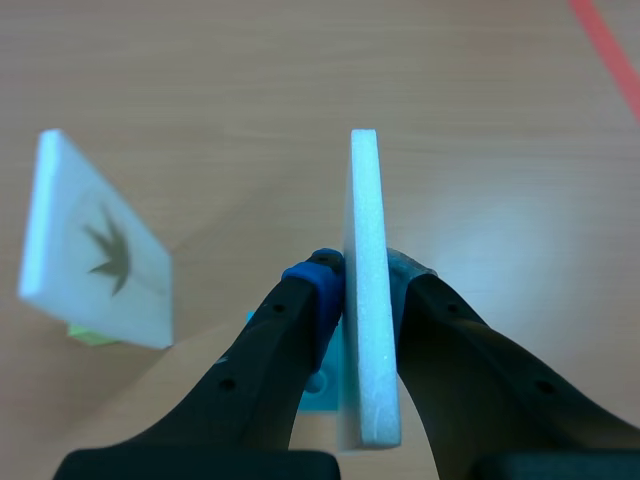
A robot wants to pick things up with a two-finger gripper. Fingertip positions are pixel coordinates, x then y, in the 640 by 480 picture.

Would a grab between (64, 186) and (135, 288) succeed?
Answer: No

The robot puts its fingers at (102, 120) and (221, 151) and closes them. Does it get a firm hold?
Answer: No

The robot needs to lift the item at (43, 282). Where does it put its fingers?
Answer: [[20, 249], [171, 245]]

